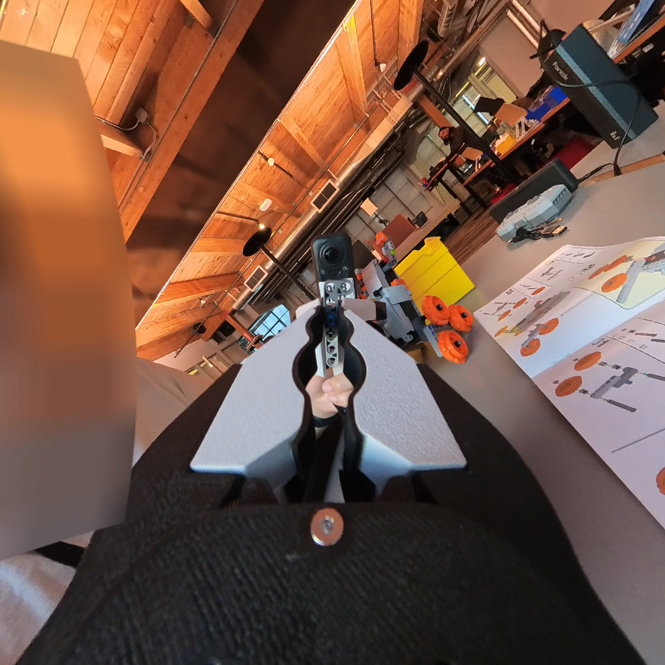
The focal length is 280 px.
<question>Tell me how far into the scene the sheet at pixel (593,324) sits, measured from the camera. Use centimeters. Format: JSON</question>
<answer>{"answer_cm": 19.6}</answer>
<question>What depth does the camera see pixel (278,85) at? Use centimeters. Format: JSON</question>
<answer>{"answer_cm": 242.6}</answer>
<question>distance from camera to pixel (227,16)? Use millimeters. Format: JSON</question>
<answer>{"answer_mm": 2339}</answer>
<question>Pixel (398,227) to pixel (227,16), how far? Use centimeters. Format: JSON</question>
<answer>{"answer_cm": 226.2}</answer>
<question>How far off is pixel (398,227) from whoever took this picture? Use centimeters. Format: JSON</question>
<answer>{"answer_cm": 280.8}</answer>
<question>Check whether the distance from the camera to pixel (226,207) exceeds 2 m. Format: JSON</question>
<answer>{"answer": true}</answer>
